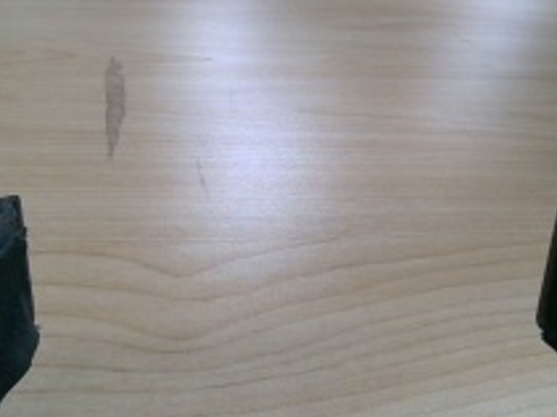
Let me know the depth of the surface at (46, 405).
14.0cm.
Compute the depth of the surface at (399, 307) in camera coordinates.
18.8cm.
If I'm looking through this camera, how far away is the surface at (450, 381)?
16.8cm.
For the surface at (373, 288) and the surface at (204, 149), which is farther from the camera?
The surface at (204, 149).
